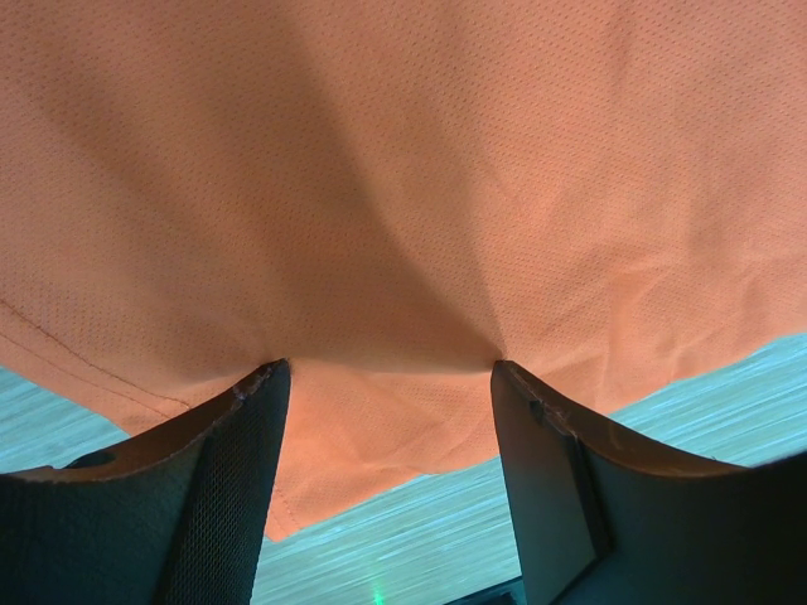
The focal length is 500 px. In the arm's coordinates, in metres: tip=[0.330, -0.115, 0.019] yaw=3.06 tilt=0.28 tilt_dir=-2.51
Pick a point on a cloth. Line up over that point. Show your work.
Cloth: pixel (391, 195)
Where the gripper would land: (390, 355)
Offset right in the image: about 0.001 m
Offset up in the image: about 0.053 m
Image right, in the arm's axes = (cos(yaw), sin(yaw)) = (cos(3.06), sin(3.06)) = (-0.997, 0.082)
Image up, in the arm's axes = (-sin(yaw), cos(yaw)) = (-0.082, -0.997)
Move = offset right * image right + offset up * image up = 0.001 * (-0.997, 0.082) + 0.053 * (-0.082, -0.997) = (-0.005, -0.053) m
Target = tip + move = (0.330, -0.115) + (-0.005, -0.053) = (0.325, -0.168) m
Distance to move = sqrt((-0.005)^2 + (-0.053)^2) = 0.053 m
Lined up before moving (within 0.02 m)? 0.053 >= 0.02, so no
